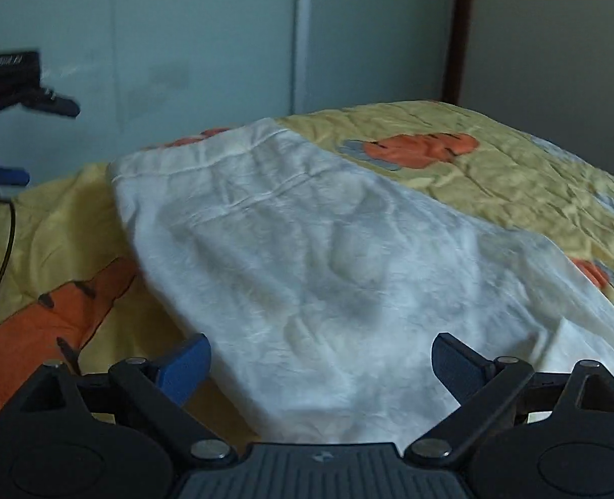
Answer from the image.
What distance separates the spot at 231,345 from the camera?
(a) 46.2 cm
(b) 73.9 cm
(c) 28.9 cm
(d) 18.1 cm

d

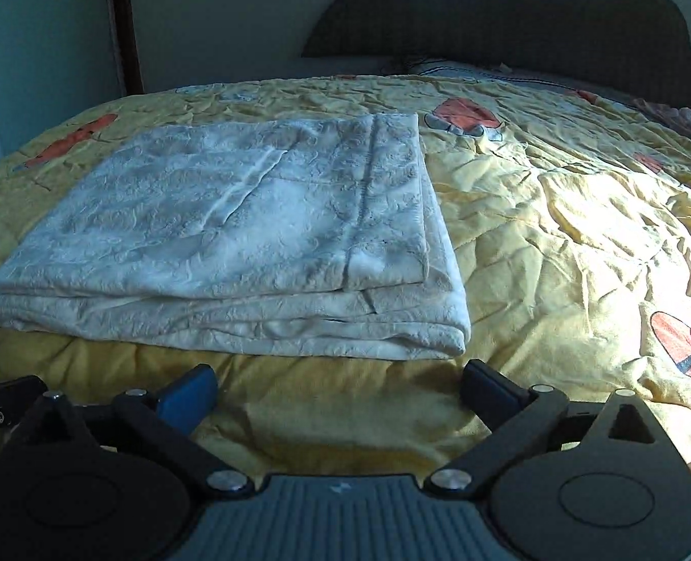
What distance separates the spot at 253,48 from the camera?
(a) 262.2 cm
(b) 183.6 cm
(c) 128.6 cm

c

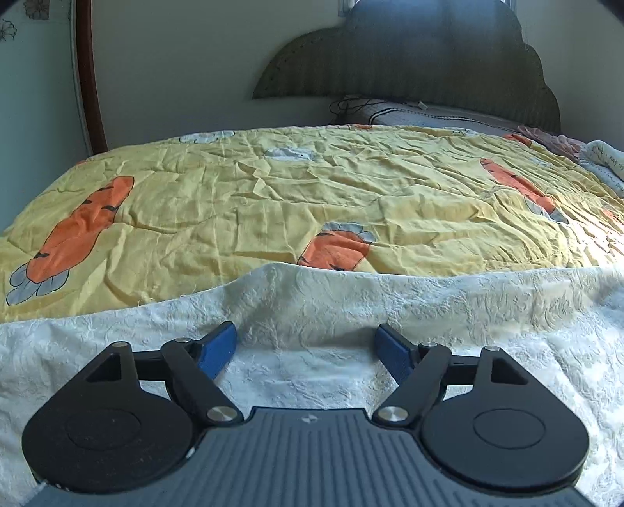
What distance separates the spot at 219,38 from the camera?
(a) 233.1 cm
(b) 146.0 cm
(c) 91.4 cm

c

